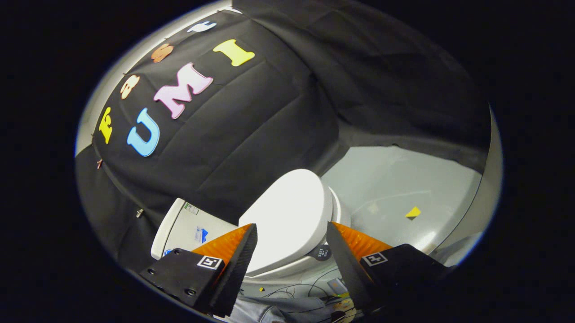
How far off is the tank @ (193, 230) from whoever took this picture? Approx. 39.1 cm
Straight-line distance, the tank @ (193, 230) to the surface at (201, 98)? Approx. 77.2 cm
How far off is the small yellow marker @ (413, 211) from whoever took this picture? Approx. 37.6 cm
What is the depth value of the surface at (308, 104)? Approx. 84.0 cm
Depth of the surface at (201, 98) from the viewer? Approx. 64.4 cm
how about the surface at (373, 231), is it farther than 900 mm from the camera No
